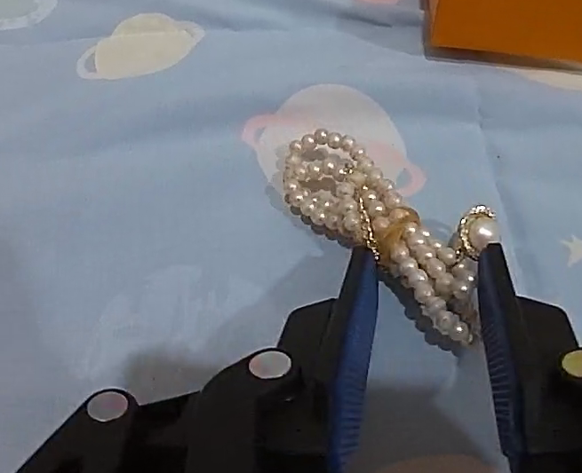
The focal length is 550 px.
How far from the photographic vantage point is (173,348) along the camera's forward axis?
0.422 ft

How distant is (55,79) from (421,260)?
0.441 feet

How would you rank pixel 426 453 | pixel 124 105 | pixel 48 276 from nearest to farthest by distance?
pixel 426 453, pixel 48 276, pixel 124 105

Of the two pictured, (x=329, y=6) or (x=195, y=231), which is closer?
(x=195, y=231)

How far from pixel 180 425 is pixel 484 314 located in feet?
0.194

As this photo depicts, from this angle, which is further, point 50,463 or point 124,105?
point 124,105

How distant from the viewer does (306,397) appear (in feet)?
0.261

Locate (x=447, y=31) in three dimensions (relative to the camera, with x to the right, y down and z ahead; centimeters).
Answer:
(4.8, -6.4, 15.8)

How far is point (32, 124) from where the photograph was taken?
163 mm

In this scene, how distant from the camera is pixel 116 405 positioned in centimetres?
7.7

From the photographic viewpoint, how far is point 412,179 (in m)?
0.147

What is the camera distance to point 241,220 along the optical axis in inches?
5.67

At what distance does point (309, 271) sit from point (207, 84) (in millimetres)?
71

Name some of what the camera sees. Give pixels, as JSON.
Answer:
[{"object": "pearl bracelet", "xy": [376, 231]}, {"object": "small pearl earring", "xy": [480, 231]}]

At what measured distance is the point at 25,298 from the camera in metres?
0.136

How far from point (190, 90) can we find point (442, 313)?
101 mm

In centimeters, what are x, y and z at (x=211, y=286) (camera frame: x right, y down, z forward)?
(-2.0, 1.3, 13.6)

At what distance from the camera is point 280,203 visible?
14.6cm
